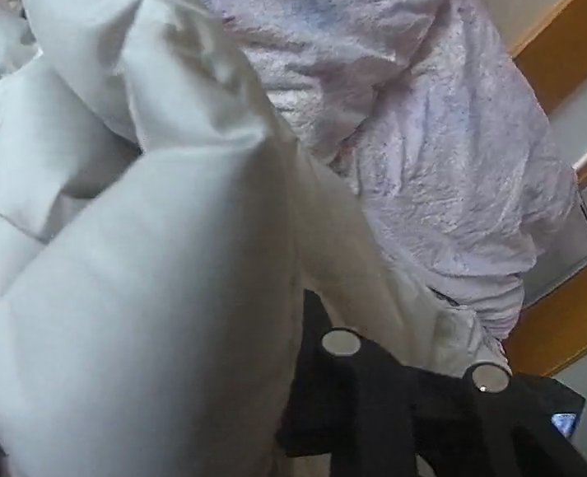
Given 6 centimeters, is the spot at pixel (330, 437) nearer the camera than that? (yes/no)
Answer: no
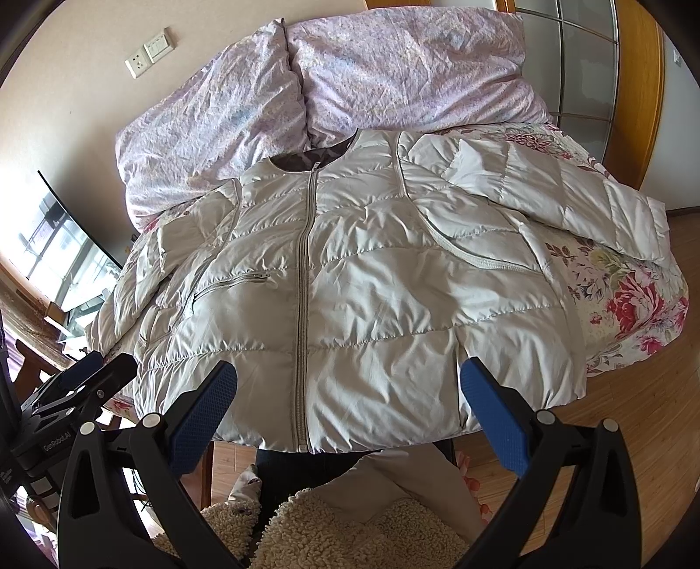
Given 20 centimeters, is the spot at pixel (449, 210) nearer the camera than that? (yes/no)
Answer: no
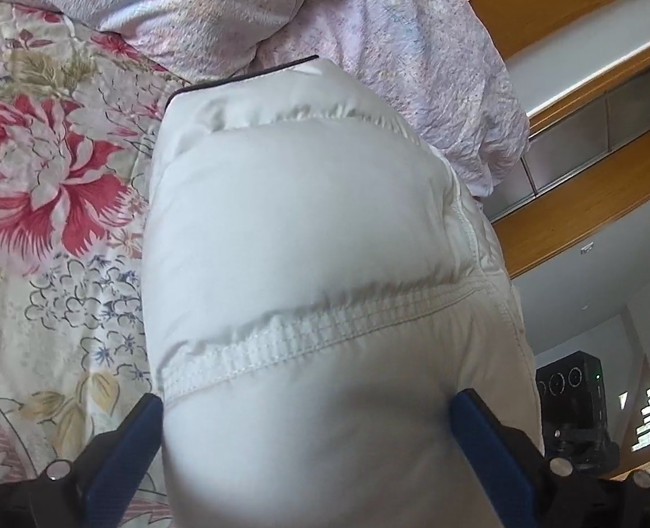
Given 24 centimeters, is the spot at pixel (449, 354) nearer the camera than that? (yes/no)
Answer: yes
